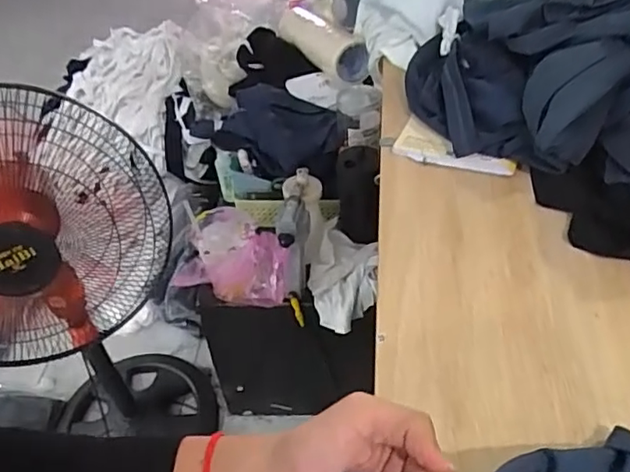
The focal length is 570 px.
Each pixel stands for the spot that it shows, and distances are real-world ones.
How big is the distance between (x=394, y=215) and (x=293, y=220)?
28.9 cm

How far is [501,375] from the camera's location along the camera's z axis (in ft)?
1.841

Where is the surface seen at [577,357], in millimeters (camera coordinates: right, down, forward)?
(264, 122, 573)

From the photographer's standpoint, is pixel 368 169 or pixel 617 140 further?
pixel 368 169

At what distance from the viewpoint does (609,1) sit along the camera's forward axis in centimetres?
74.0

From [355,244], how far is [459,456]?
671 mm

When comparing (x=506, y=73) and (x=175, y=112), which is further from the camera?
(x=175, y=112)

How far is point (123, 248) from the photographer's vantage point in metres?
1.505

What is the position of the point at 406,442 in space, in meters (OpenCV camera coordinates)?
(0.053, 0.118, 0.327)

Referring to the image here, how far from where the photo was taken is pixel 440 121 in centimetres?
85.5

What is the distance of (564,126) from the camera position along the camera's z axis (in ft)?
2.367

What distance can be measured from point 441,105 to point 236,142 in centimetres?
48.4

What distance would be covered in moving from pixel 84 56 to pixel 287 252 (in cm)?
110.5

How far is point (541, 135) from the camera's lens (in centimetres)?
74.6

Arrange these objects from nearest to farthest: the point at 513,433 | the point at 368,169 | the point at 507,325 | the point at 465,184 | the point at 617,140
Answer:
1. the point at 513,433
2. the point at 507,325
3. the point at 617,140
4. the point at 465,184
5. the point at 368,169

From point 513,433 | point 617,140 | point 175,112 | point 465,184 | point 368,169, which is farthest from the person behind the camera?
point 175,112

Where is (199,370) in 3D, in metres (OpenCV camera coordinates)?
(-0.314, 0.365, 1.545)

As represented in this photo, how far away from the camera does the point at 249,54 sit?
1.394 meters

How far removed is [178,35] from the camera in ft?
5.486

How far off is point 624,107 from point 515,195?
16.4 centimetres

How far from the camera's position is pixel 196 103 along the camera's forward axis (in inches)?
60.91

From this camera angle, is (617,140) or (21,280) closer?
(617,140)

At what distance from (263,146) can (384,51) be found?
1.069 ft
